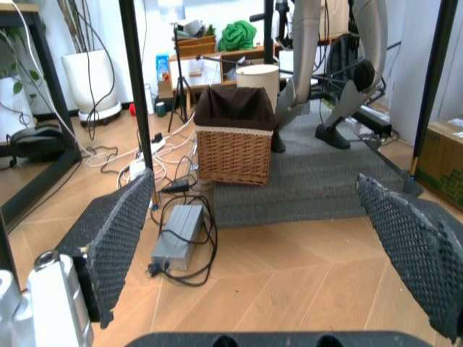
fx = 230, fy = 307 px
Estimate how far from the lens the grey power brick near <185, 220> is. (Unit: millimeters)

about 977 mm

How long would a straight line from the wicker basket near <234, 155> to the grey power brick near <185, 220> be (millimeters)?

about 288 mm

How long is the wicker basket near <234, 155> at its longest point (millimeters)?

about 291 mm

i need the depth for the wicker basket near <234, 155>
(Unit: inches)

about 37.2 in

